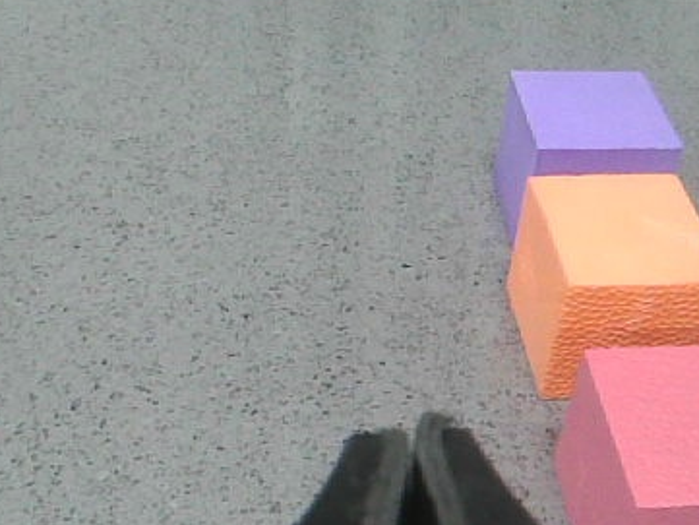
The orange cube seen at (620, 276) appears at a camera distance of 31.6 centimeters.
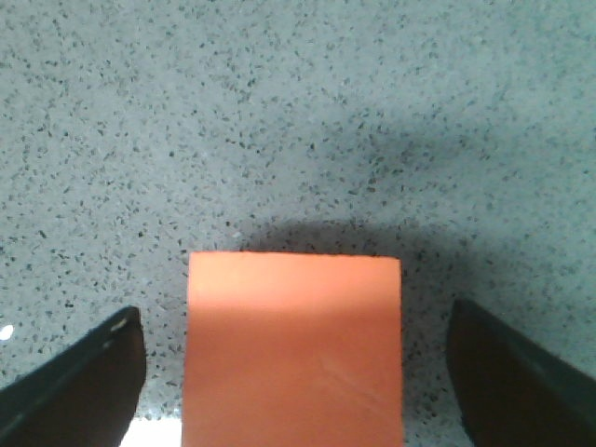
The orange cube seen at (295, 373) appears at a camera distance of 12.3 centimeters.
